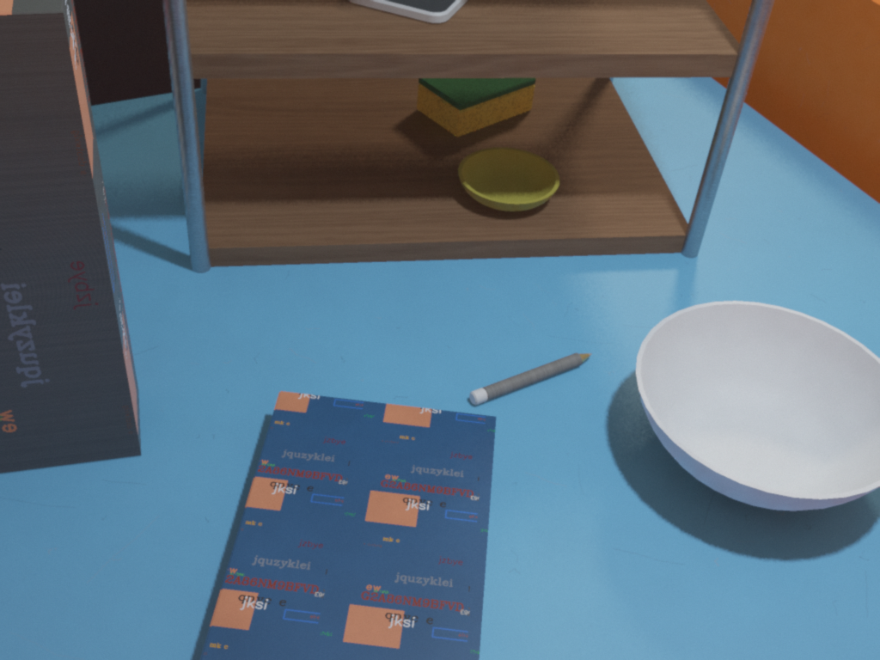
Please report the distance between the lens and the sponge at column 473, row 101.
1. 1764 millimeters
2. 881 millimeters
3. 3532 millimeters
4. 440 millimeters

2

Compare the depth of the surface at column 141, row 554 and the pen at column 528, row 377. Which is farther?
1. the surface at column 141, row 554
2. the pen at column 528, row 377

2

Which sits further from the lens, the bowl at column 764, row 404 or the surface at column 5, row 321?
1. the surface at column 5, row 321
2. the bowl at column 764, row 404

2

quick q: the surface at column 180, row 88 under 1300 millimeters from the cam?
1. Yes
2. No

1

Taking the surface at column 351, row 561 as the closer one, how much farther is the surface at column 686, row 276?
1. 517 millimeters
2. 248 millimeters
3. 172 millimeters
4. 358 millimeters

2

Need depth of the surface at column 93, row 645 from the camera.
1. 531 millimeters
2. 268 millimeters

1

